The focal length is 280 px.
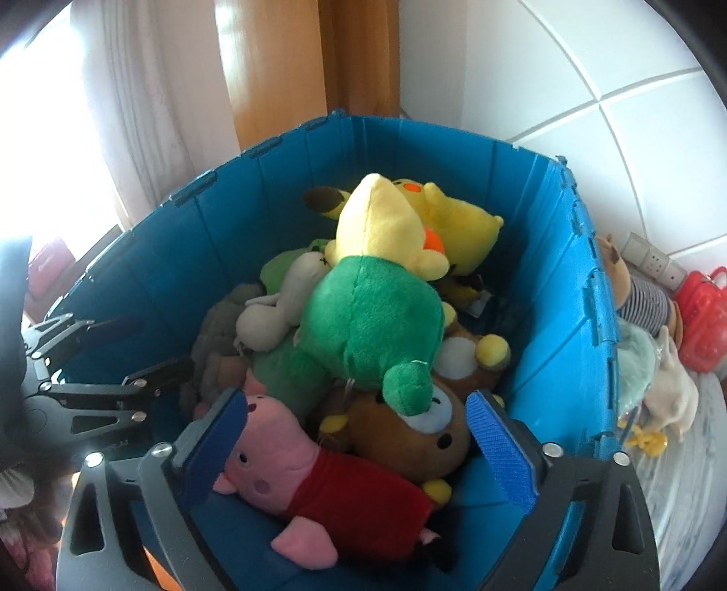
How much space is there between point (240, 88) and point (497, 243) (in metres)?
0.722

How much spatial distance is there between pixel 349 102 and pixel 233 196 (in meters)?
0.392

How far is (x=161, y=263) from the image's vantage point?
25.7 cm

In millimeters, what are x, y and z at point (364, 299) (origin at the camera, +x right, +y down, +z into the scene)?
(6, -9, 231)

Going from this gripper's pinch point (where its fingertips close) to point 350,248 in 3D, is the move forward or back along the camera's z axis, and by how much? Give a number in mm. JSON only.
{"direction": "forward", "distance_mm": 134}

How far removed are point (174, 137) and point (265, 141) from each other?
3.194 feet

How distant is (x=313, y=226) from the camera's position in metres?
0.461

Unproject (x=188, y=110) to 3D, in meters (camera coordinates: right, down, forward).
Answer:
(-0.712, -0.842, 0.800)

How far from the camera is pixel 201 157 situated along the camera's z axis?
38.38 inches

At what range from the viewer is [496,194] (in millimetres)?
427

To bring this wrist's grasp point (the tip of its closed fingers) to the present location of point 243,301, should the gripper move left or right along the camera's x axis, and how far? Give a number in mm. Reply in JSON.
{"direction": "left", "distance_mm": 146}

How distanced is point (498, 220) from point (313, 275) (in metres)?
0.306

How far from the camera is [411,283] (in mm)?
238

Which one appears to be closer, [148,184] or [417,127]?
[417,127]

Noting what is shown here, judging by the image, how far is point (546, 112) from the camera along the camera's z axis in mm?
376

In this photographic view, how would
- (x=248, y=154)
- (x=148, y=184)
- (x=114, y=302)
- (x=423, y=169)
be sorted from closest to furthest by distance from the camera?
1. (x=114, y=302)
2. (x=248, y=154)
3. (x=423, y=169)
4. (x=148, y=184)

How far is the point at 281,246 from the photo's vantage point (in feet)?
1.362

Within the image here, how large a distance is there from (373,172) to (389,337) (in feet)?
1.374

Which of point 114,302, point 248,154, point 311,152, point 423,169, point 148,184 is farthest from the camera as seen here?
point 148,184

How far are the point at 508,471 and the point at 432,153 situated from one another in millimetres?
501

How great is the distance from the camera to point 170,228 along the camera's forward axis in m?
0.255

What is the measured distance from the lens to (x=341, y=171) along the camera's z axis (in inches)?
18.56

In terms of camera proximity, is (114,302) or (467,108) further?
(467,108)

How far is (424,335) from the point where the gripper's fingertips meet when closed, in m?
0.119

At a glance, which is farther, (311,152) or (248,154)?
(311,152)

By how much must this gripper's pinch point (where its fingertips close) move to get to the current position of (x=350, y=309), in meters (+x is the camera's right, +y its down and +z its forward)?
(-0.007, -0.038, 0.104)

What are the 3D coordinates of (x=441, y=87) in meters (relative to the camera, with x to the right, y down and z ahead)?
(0.186, -0.492, 0.459)
